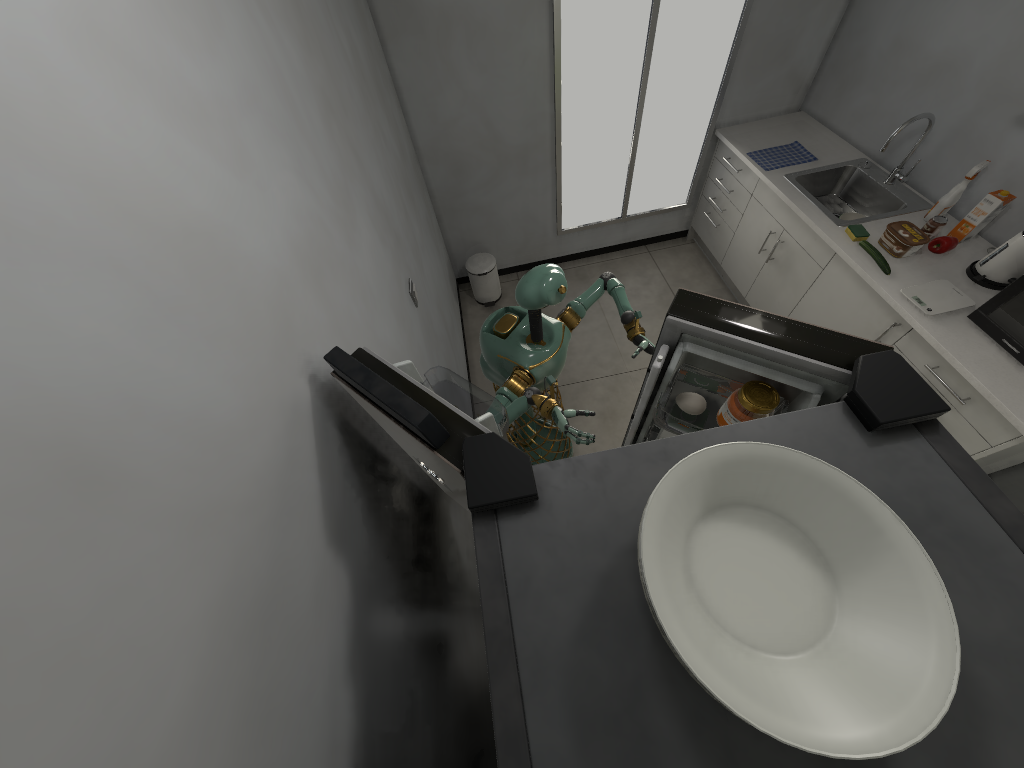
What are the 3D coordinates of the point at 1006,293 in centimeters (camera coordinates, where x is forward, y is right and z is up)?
(141.7, 190.8, 34.9)

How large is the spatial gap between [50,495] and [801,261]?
2889mm

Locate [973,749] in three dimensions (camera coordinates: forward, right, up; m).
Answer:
(0.331, 0.416, -0.330)

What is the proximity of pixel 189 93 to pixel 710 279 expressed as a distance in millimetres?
3349

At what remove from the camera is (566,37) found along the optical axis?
2.069 meters

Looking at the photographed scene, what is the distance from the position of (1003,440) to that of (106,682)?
8.089 feet

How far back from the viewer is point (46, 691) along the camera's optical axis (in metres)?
0.237

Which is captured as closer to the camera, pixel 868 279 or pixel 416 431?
pixel 416 431

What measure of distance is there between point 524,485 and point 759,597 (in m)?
0.277

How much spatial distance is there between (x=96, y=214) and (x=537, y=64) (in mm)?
2560

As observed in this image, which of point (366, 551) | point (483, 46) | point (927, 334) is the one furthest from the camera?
point (483, 46)

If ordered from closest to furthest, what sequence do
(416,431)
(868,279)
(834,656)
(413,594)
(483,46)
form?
(834,656) → (416,431) → (413,594) → (868,279) → (483,46)

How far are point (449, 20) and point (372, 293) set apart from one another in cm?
190.4

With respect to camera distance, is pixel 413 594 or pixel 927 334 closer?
pixel 413 594

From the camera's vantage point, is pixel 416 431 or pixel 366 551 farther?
pixel 366 551

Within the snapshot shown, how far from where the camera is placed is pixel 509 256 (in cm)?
323.7

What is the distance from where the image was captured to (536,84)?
2.231 metres

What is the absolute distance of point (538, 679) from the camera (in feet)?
1.292

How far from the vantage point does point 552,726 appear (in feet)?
1.223

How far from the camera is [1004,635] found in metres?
0.369

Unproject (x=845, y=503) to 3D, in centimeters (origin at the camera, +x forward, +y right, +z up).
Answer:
(38.4, 34.8, -12.5)

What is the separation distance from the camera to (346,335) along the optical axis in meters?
0.795

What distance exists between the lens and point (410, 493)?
0.989m
